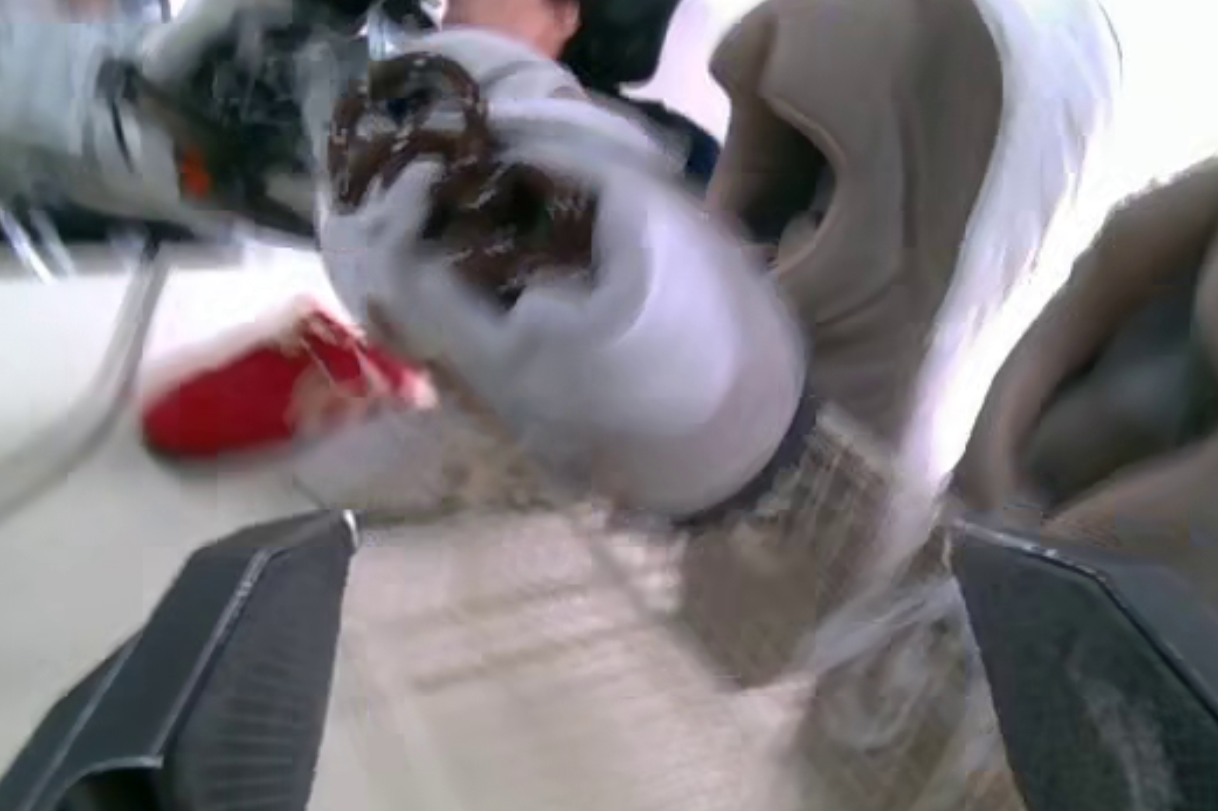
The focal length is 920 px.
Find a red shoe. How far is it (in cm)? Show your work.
Pixel: (314, 379)
Edges: (265, 341), (294, 439)
Apparent size = √((294 - 265)² + (439 - 341)²) = 102 px
True size ≈ 5.9 cm
Depth = focal length · true size / apparent size = 920 · 5.9 / 102 = 53.2 cm
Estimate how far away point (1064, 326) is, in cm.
20.7
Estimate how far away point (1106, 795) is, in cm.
7.3
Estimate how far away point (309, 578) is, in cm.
8.6
